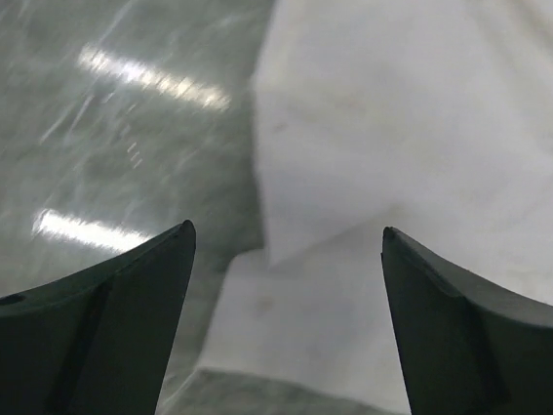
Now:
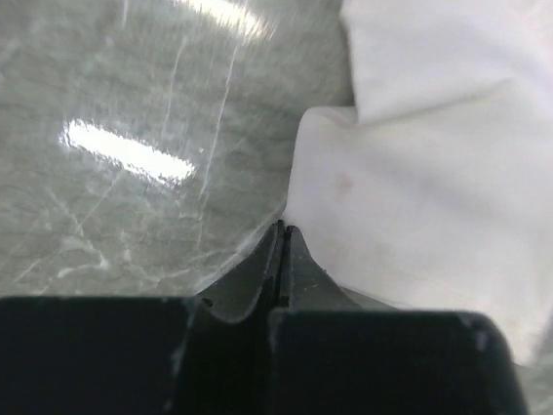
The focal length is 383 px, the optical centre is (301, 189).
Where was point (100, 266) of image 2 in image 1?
hidden
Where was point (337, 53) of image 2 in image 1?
[256, 196]
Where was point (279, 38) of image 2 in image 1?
[206, 193]
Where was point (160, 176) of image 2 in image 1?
hidden
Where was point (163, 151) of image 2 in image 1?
hidden
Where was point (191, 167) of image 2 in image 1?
hidden
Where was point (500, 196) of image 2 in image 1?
hidden
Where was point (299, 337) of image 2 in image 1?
on the gripper
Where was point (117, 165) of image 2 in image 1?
hidden
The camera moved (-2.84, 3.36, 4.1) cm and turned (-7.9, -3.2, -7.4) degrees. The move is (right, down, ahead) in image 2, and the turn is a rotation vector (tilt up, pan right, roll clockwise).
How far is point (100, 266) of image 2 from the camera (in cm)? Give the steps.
Same point in image 1: hidden, so can't triangulate
Depth ≈ 18.4 cm
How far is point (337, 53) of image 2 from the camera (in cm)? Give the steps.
Same point in image 1: (256, 196)
Lens distortion: small
Without the rotation = (256, 196) rotated by (7.9, 3.2, 7.4) degrees = (280, 139)
Parallax in y = 139 - 53 = 86 px
Pixels from centre = 139 - 189 = -50 px
Depth = (focal length · move down - pixels from centre · move ahead) / parallax = (383 · 3.36 - (-50) · 4.1) / 86 = (1286.88 - (-205)) / 86 = 1491.88 / 86 = 17.3 cm
